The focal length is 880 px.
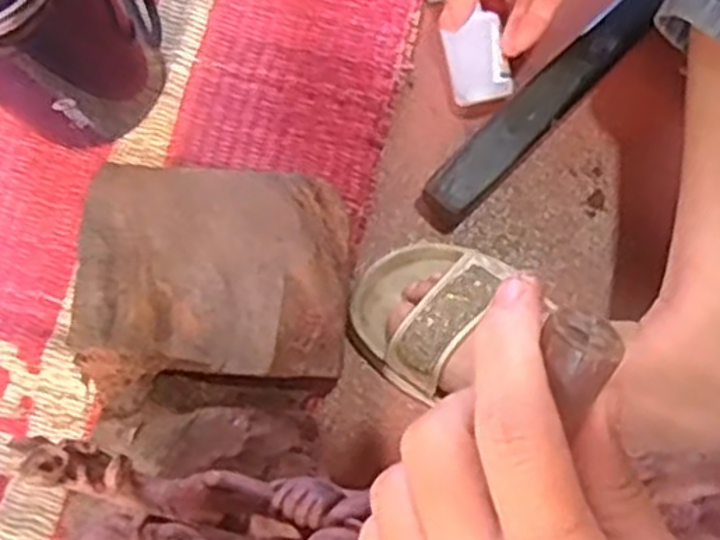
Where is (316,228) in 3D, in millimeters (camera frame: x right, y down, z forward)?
(-22, -21, 446)

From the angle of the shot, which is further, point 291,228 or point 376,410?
point 376,410

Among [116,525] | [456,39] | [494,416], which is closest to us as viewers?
[494,416]

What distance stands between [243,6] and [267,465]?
0.293 m

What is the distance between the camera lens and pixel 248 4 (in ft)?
1.827

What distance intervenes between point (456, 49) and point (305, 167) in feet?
0.383

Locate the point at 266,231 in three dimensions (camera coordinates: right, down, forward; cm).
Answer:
(-4.7, -2.0, 44.0)

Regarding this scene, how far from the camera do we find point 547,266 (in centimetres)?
53.0

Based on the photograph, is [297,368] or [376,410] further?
[376,410]

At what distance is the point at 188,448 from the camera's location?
0.432 m

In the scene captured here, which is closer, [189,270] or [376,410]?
[189,270]

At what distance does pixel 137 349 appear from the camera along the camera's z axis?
1.434 ft

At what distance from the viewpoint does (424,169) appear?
1.788ft

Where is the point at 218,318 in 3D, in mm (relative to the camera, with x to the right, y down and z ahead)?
(-70, 24, 438)

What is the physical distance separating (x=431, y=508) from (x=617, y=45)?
373mm

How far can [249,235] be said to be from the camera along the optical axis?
1.441ft

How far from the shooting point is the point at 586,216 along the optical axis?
53.8cm

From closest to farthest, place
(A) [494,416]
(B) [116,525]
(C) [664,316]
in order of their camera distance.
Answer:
(A) [494,416], (B) [116,525], (C) [664,316]

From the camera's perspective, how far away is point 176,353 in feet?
1.434

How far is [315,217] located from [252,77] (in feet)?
0.489

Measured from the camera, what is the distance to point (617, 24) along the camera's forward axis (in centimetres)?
51.5

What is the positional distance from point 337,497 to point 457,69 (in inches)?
10.61
